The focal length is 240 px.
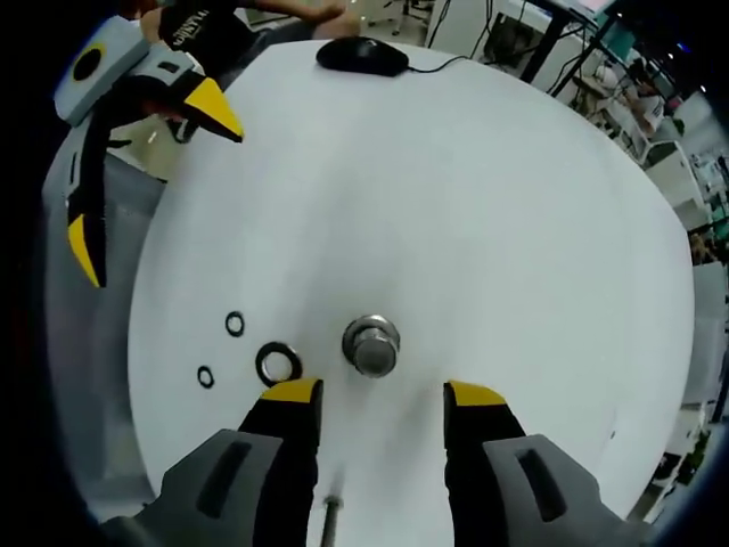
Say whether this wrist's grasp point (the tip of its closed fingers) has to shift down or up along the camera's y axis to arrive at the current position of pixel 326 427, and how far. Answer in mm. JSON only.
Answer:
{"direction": "down", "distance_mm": 45}

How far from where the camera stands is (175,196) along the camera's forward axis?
172 mm

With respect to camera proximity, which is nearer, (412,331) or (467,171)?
(412,331)

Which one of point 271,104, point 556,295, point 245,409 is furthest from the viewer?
point 271,104

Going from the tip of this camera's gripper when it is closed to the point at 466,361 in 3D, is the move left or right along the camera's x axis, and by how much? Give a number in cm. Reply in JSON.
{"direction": "right", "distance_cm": 6.2}

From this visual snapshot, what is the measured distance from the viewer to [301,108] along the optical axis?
0.190 metres

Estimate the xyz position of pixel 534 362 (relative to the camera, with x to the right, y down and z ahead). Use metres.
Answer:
(0.132, 0.069, 0.158)

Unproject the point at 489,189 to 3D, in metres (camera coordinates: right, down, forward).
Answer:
(0.098, -0.076, 0.180)

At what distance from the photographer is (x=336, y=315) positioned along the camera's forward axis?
0.525ft

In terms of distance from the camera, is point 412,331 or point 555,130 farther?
point 555,130

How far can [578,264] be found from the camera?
173 mm

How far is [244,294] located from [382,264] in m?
0.103

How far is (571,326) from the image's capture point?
163 millimetres

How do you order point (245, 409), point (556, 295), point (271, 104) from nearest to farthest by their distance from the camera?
point (245, 409)
point (556, 295)
point (271, 104)

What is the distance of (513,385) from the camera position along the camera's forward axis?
155 millimetres

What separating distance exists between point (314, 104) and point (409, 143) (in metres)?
0.107

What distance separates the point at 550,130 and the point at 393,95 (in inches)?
8.08

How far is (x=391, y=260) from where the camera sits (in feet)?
0.548

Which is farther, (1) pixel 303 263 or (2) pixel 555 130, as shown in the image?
(2) pixel 555 130

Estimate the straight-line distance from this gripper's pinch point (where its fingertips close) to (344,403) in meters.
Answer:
0.043

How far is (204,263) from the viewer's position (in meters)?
0.162

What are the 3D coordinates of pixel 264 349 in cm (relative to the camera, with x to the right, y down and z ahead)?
(-7.7, 5.0, 15.4)

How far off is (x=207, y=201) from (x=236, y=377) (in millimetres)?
152

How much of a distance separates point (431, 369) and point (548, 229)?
0.163 metres

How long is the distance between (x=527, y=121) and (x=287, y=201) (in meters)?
0.285

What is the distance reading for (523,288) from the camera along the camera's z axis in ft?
0.548

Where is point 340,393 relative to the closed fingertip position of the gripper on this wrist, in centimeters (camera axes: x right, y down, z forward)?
(-2.7, 1.7, 2.6)
